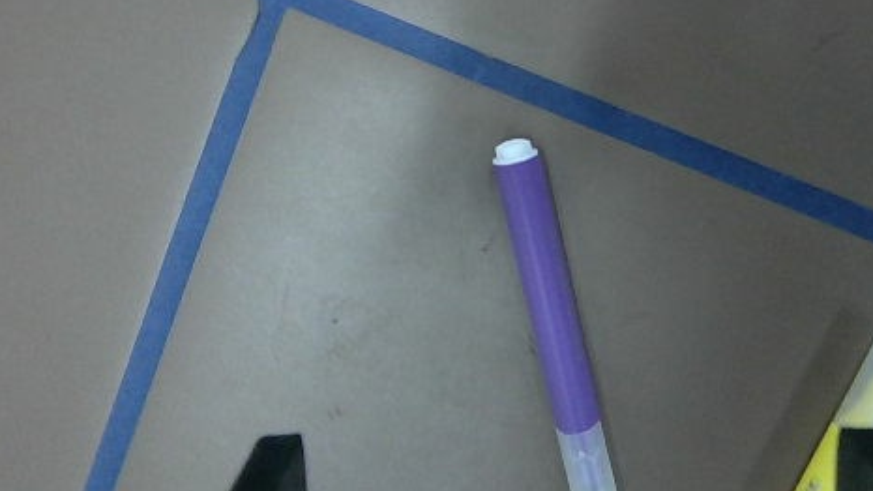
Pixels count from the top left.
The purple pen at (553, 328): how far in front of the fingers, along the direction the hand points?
Approx. 0.115 metres.
